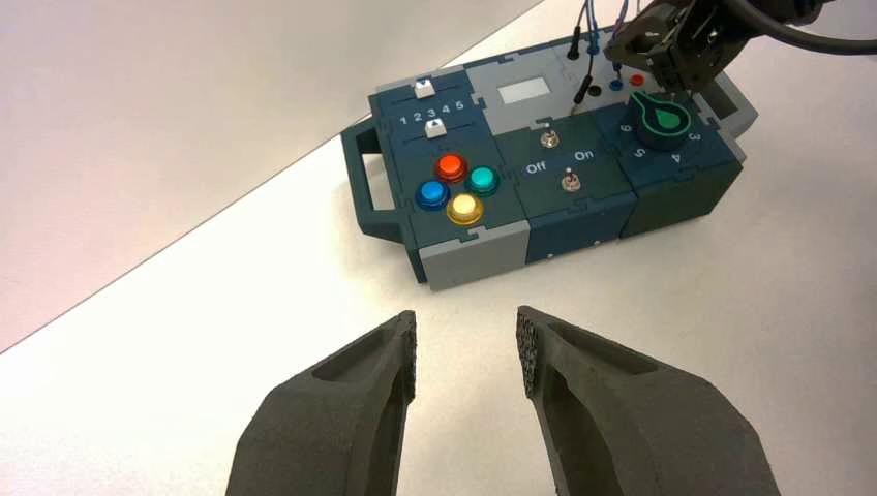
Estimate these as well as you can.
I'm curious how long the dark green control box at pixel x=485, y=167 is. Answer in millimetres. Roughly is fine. 390 millimetres.
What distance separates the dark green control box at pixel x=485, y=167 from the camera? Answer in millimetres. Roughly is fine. 413 millimetres.
